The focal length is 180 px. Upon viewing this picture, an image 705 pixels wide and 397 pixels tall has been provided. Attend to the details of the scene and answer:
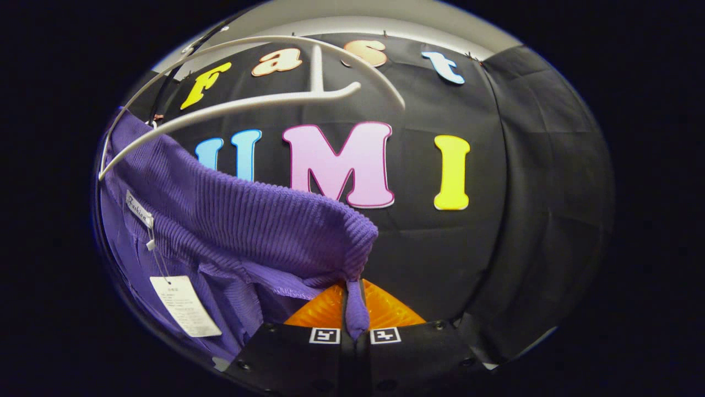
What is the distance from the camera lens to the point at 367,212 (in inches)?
21.26

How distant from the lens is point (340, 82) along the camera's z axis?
1.656 feet

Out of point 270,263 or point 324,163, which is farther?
point 324,163

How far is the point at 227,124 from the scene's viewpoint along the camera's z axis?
1.584 ft

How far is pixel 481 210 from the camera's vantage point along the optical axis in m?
0.57

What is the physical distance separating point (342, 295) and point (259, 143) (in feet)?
1.92

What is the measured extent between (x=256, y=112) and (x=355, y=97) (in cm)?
36.5

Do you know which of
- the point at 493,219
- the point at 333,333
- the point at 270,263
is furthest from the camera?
the point at 493,219

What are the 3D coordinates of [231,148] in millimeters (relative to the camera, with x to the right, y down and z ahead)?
(-439, -220, 491)

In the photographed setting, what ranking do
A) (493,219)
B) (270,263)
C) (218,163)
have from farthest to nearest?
1. (493,219)
2. (218,163)
3. (270,263)

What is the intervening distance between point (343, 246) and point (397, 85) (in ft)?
2.23

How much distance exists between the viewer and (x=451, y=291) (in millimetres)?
636

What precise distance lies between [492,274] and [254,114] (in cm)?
130.4

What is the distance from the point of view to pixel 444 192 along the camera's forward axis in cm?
54.7

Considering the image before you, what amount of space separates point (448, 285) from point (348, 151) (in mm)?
734

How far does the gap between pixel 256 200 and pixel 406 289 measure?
2.259 ft

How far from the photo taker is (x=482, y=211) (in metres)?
0.57

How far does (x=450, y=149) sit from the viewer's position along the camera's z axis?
0.53 metres

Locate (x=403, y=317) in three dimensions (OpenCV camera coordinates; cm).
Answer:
(2.8, 7.4, 7.8)

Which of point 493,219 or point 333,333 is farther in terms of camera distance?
point 493,219

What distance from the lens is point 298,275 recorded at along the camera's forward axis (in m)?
0.14

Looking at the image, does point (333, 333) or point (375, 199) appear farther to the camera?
point (375, 199)

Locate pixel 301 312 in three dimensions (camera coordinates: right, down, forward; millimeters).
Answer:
(-32, 75, 84)
